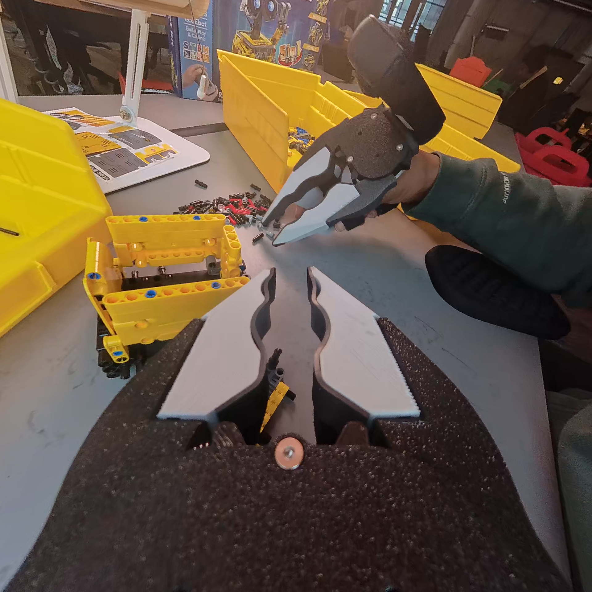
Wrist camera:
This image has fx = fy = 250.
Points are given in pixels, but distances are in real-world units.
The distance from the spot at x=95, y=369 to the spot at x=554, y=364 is 21.7 inches.
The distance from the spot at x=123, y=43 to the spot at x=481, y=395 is 88.2 inches.
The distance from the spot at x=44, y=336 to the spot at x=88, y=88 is 99.3 inches.
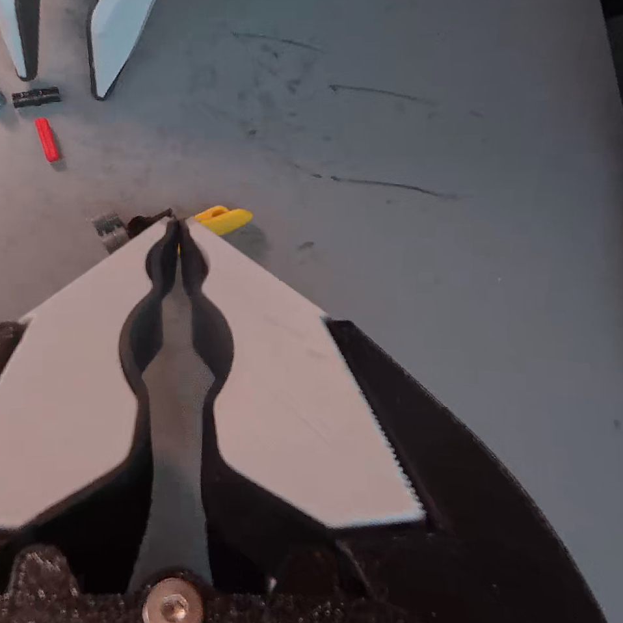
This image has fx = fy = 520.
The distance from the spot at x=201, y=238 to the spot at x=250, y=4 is 4.9 inches.
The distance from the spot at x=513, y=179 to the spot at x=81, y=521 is 7.1 inches.
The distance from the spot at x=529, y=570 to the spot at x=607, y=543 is 4.8 inches.
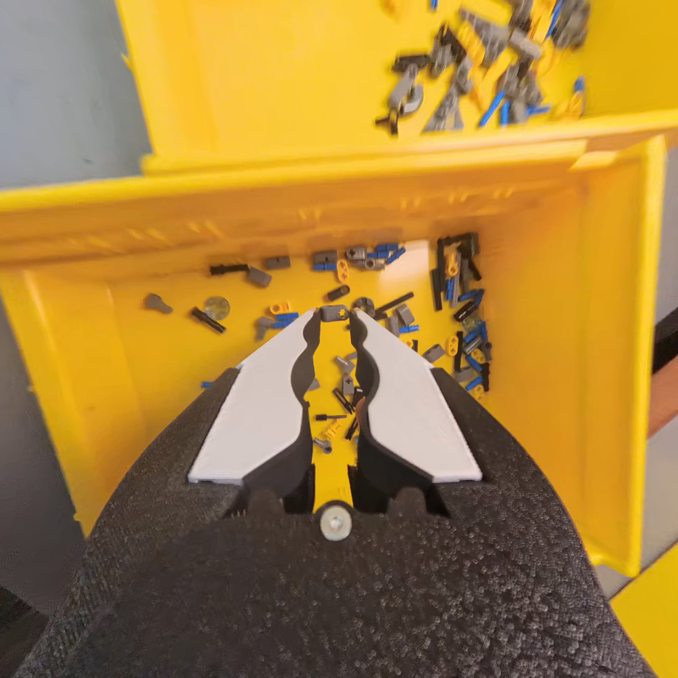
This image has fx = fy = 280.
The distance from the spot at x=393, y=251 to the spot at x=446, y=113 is 3.7 inches.
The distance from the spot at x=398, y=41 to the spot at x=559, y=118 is 4.9 inches.
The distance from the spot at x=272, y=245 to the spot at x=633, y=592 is 13.5 inches.
